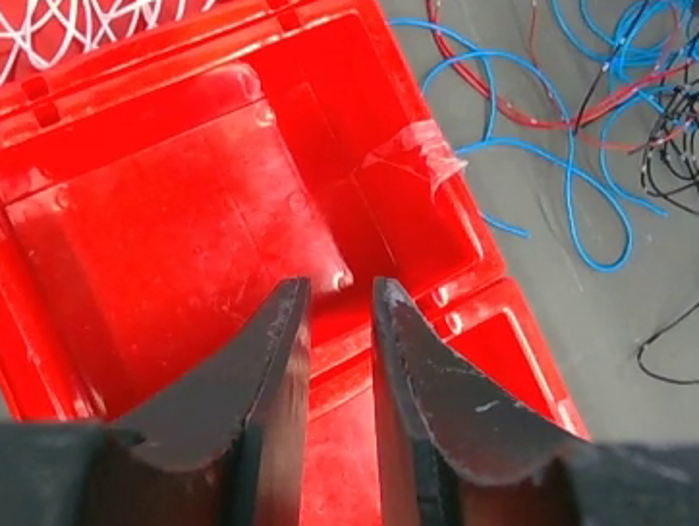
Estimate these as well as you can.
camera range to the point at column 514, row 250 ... 14.5 inches
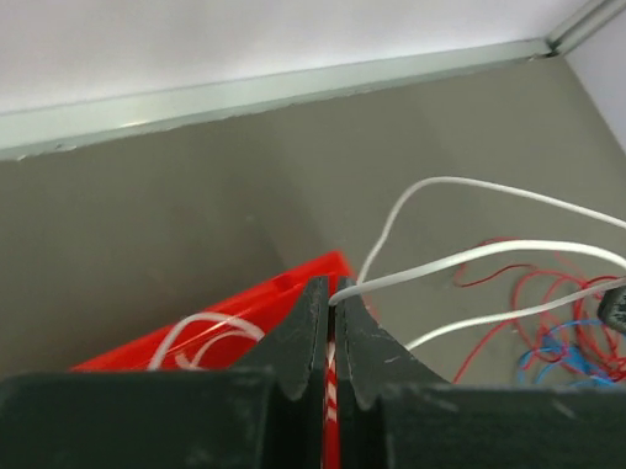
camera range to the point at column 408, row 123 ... 16.0 inches
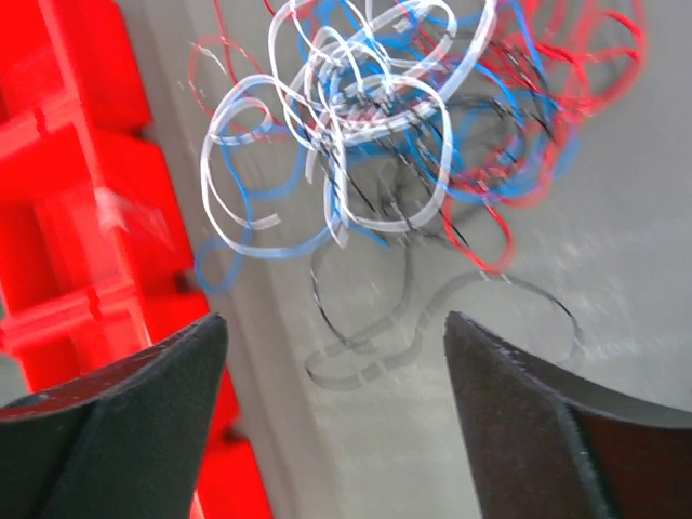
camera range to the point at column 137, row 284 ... 10.2 inches
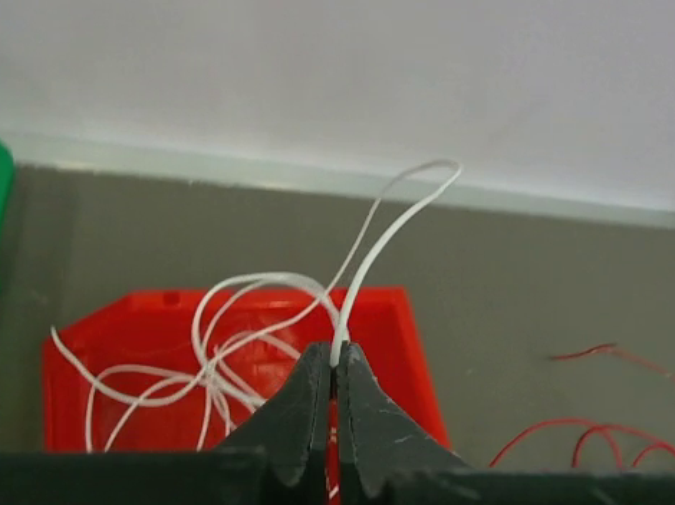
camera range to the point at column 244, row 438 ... 3.2 inches
